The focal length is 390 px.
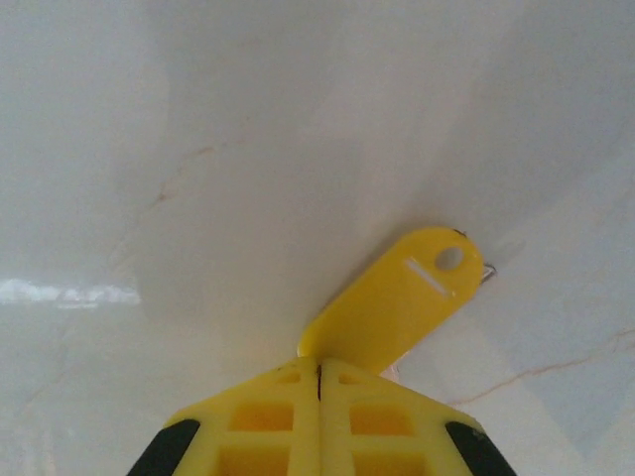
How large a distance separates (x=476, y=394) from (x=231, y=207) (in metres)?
0.09

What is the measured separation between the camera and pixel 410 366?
0.10 meters

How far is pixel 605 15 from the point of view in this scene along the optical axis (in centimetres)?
7.2

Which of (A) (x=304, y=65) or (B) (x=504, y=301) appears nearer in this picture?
(A) (x=304, y=65)

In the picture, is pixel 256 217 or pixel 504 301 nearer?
pixel 256 217

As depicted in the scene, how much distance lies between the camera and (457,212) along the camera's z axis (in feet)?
0.28

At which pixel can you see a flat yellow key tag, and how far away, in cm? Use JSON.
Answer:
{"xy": [406, 298], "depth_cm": 8.8}

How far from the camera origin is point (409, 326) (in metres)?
0.09

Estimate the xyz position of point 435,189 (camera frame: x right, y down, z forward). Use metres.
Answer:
(0.025, -0.010, 0.082)

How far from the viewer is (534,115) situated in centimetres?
7.9

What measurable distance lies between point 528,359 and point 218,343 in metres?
0.09

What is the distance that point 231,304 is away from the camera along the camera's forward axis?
0.09 m

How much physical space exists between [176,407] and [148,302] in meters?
0.03

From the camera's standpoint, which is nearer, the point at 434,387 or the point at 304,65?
the point at 304,65

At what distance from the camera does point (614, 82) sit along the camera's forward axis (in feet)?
0.26

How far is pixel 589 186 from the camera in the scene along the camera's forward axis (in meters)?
0.09

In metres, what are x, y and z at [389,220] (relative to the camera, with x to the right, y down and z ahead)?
(0.016, -0.004, 0.084)

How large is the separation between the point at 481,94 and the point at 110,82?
0.07 meters
